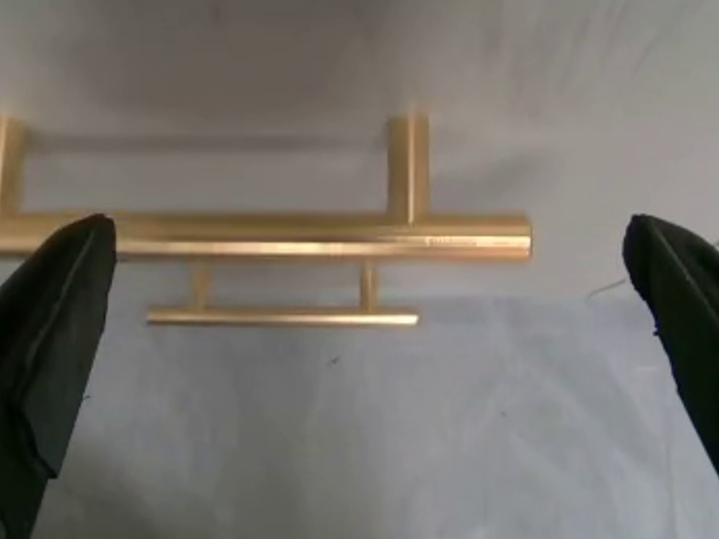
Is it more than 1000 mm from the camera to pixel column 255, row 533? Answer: No.
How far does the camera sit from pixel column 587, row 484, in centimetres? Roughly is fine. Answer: Around 57 cm.
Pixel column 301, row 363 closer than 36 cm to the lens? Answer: No.
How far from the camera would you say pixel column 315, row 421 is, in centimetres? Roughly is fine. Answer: Around 57 cm.
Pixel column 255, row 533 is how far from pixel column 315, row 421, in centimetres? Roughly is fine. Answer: Around 10 cm.
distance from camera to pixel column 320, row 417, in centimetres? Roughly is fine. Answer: Around 57 cm.
